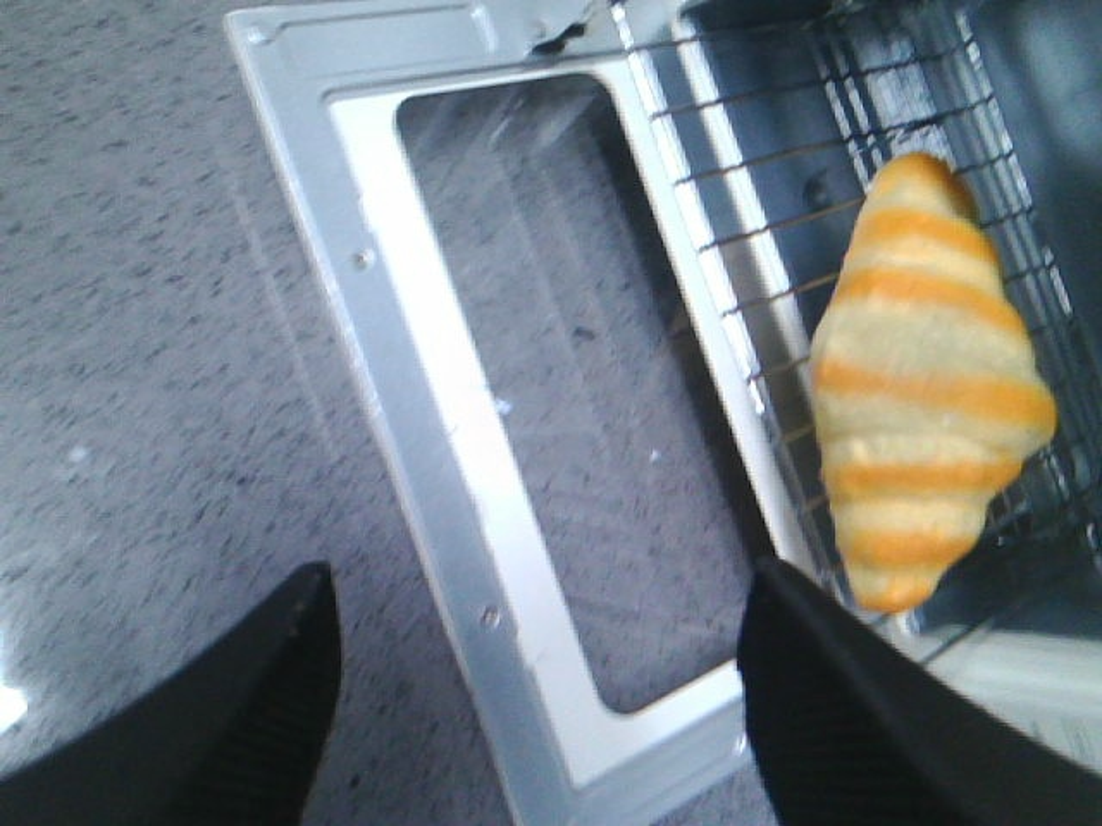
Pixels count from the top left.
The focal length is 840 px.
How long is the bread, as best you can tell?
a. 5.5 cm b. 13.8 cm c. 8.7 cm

b

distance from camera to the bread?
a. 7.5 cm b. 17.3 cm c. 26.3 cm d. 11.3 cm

c

